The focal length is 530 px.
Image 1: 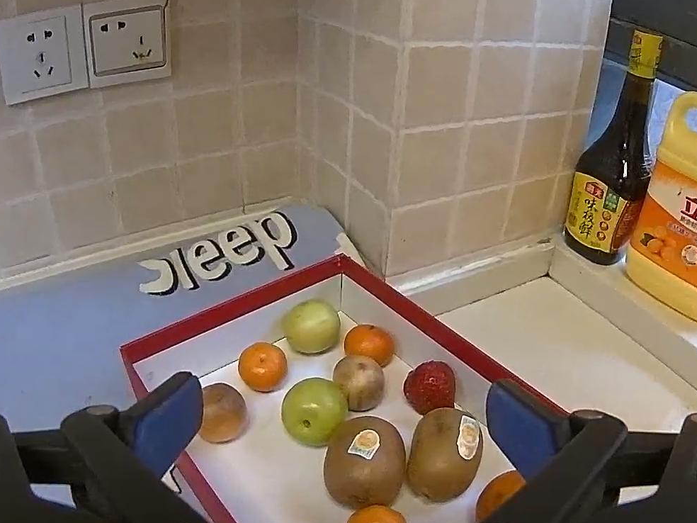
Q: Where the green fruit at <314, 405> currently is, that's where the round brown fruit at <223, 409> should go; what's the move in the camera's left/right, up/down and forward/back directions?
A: 0.066 m right, then 0.005 m up, then 0.003 m back.
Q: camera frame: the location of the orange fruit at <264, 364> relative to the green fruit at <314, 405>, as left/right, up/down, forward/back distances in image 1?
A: 0.043 m left, then 0.019 m up, then 0.051 m forward.
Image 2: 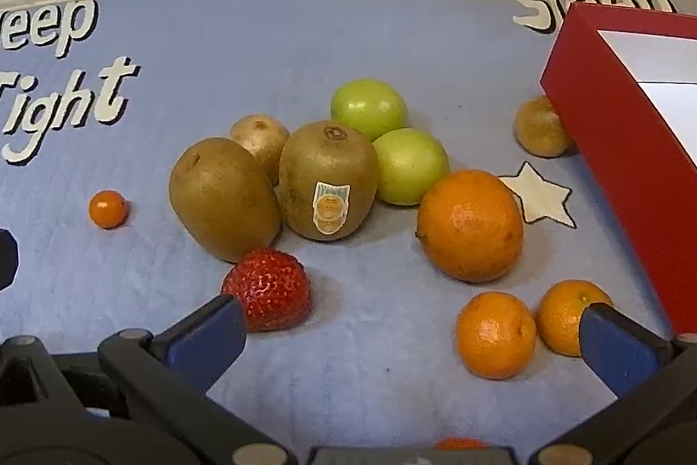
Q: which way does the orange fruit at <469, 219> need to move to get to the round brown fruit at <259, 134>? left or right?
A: Left.
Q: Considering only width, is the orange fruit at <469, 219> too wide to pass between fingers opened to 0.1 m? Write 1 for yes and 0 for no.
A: 0
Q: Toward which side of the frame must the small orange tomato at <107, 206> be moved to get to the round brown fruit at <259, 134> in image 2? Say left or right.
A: Right.
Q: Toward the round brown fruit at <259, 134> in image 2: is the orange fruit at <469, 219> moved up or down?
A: Up.
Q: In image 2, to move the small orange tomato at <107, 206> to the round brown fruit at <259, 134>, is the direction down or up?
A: Up.
